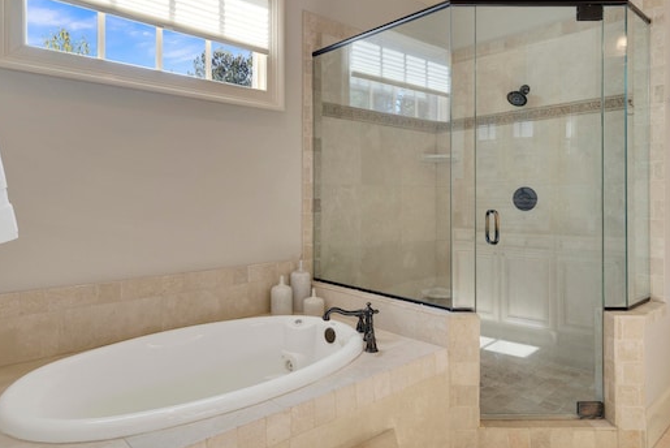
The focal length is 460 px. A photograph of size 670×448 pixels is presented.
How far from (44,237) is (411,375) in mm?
1680

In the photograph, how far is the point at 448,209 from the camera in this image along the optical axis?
2.48 meters

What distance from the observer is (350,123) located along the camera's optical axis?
2890mm

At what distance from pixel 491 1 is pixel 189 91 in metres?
1.55

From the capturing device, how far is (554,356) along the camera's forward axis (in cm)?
272

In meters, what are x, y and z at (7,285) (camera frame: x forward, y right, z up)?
(1.86, -1.36, -0.26)

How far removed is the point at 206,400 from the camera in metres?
1.45

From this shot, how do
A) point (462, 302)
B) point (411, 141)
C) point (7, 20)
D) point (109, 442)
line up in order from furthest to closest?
point (411, 141), point (462, 302), point (7, 20), point (109, 442)

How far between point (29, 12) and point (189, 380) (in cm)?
175

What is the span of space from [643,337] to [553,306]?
635 millimetres

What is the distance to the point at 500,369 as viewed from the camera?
2497mm

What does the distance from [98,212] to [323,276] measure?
4.49ft

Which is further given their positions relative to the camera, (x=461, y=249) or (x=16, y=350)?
(x=461, y=249)

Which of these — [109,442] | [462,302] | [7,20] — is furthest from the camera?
[462,302]

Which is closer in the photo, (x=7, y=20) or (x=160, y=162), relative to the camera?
(x=7, y=20)

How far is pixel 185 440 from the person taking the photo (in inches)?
50.5

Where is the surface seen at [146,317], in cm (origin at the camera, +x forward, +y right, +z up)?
(223, -93, -46)

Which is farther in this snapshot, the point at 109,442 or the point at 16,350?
the point at 16,350

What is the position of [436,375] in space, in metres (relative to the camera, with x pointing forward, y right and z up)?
(2.09, 0.45, -0.68)

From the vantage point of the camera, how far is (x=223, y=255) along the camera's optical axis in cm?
253

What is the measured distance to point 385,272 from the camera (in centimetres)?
277

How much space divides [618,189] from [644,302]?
0.61 m

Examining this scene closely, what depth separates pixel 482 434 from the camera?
7.21 feet
